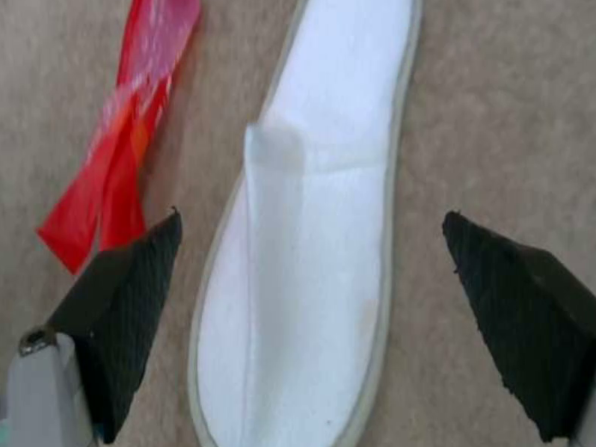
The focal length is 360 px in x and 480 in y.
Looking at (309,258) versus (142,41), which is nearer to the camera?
(309,258)

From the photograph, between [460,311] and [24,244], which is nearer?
[460,311]

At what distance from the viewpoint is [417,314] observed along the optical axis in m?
0.19

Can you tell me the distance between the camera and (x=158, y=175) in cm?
24.9

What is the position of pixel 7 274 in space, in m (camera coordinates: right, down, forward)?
(-0.214, 0.028, 0.252)

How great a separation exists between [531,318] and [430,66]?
0.17 meters

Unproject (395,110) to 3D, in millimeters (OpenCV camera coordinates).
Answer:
(56, -49, 212)

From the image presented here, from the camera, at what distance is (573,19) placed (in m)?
0.22

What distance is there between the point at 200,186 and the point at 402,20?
0.15 m

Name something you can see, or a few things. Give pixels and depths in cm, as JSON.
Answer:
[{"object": "red plastic bag", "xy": [126, 135], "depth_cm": 23.0}, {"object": "slipper", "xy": [313, 248], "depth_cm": 19.8}]

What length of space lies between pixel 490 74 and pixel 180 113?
20.6cm

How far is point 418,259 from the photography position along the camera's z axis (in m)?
0.20

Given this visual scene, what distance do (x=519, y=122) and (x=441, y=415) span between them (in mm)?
132

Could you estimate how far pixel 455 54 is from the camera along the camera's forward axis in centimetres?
22.9

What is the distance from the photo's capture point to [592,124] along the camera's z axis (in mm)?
203

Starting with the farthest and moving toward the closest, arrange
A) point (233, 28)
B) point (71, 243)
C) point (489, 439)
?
point (233, 28), point (71, 243), point (489, 439)

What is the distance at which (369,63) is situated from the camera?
0.696ft

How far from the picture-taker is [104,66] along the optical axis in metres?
0.28
